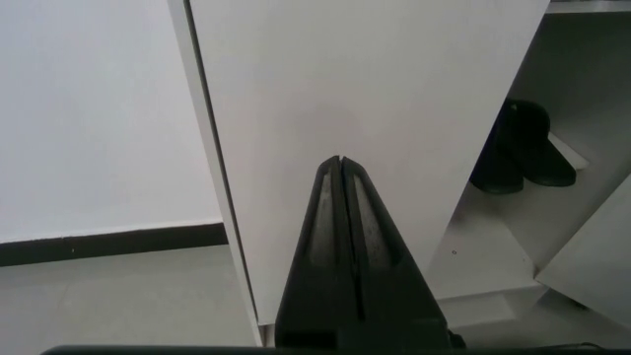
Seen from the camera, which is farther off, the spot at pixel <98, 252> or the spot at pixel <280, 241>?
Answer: the spot at pixel <98, 252>
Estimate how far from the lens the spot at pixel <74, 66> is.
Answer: 0.464 m
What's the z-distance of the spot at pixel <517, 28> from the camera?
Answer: 0.254 m
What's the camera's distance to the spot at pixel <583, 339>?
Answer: 0.626 m
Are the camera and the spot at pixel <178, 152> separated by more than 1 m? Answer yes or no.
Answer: no
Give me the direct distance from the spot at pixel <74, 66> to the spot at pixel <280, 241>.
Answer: 0.406 m
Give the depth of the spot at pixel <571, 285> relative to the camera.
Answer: 0.533 m
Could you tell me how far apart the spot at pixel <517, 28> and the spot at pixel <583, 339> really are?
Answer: 0.683 m
